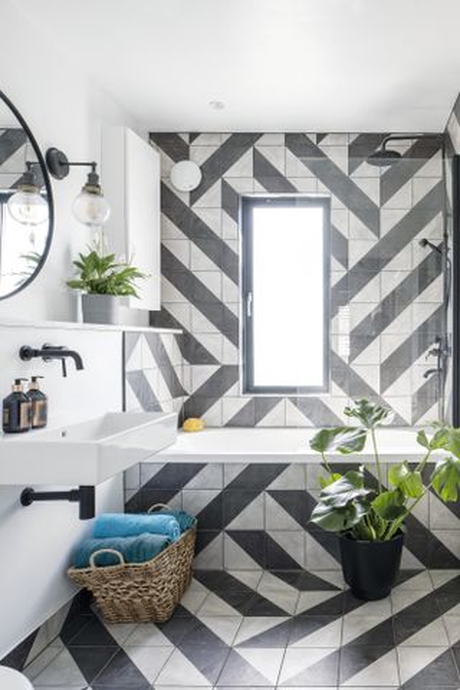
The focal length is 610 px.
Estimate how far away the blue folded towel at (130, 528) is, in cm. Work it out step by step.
Endpoints: (92, 524), (180, 528)
Physical span ≈ 39.5 cm
Span in pixels = √((180 - 92)² + (528 - 524)²) = 88 px
Distance from the camera = focal length · physical span / span in pixels = 610 · 39.5 / 88 = 273.8 cm
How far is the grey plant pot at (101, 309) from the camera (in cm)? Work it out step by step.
Endpoints: (81, 309), (119, 309)
Physical span ≈ 17.8 cm
Span in pixels = 119 - 81 = 38 px
Distance from the camera = focal length · physical span / span in pixels = 610 · 17.8 / 38 = 285.7 cm
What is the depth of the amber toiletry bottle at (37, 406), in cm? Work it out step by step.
Endpoints: (35, 376), (40, 428)
Physical span ≈ 19.5 cm
Span in pixels = √((40 - 35)² + (428 - 376)²) = 52 px
Distance from the camera = focal length · physical span / span in pixels = 610 · 19.5 / 52 = 228.8 cm
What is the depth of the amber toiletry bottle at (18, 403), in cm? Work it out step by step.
Endpoints: (16, 378), (16, 434)
Physical span ≈ 19.2 cm
Span in pixels = 434 - 378 = 56 px
Distance from the camera = focal length · physical span / span in pixels = 610 · 19.2 / 56 = 209.1 cm
